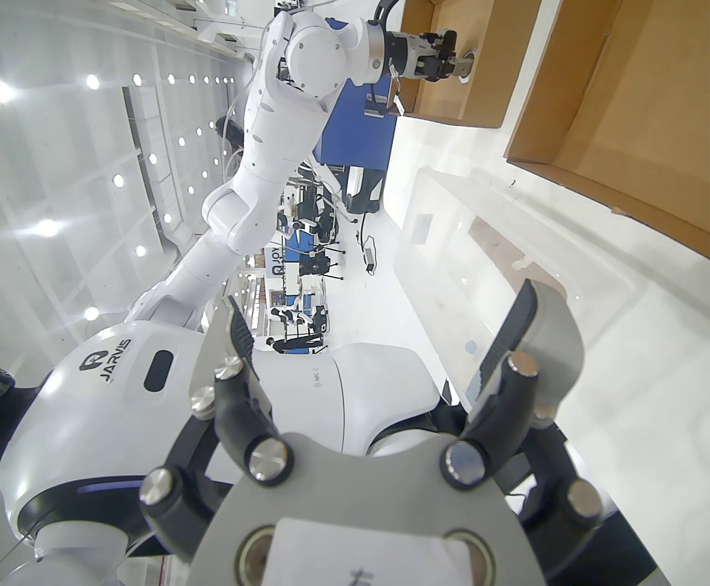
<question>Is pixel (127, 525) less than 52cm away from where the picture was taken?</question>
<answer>yep</answer>
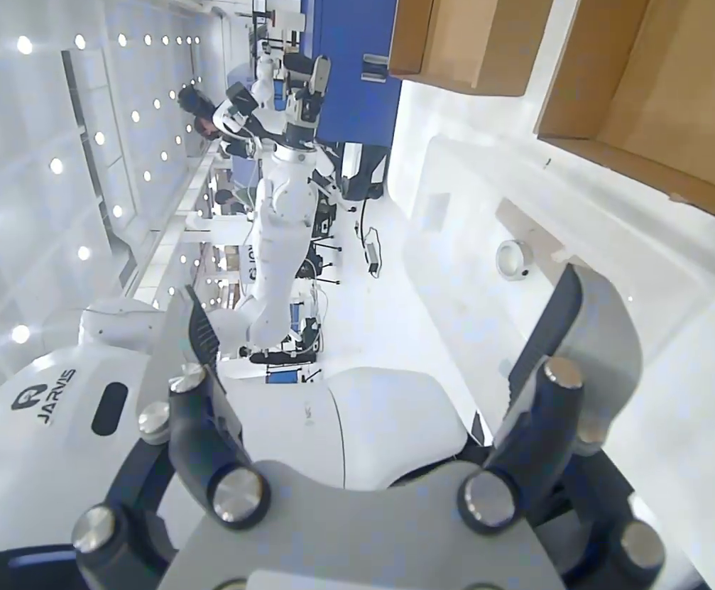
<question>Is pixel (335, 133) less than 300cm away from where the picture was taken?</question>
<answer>yep</answer>
